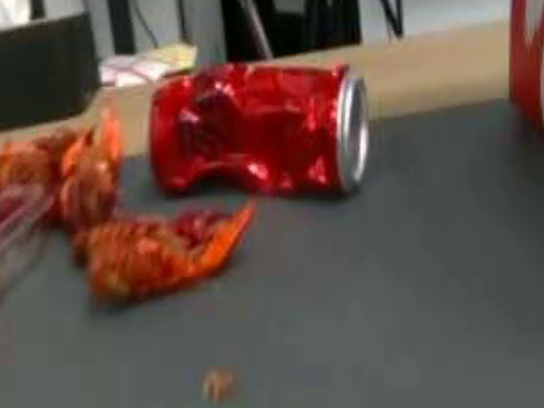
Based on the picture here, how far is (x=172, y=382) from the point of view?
288 millimetres

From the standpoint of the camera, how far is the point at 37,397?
295mm

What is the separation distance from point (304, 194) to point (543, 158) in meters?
0.142

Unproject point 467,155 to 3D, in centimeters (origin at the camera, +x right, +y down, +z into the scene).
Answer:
(12.2, -2.4, 43.8)

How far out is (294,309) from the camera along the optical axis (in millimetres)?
319

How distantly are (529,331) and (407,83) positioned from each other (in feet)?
1.167

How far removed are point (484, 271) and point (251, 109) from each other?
0.560ft

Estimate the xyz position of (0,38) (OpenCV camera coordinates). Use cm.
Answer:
(-28.2, -12.9, 67.8)

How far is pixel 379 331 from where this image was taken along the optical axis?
0.293 metres

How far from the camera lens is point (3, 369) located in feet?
1.037

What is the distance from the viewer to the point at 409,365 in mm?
271

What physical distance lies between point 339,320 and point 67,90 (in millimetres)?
484

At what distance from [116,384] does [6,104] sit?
1.568 ft

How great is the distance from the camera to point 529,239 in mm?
336

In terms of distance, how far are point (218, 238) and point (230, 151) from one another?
0.278ft

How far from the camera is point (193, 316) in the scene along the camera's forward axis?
0.328 metres

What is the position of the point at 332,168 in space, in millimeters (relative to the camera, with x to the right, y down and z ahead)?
(35, -17, 413)

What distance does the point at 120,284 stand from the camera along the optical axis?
342mm
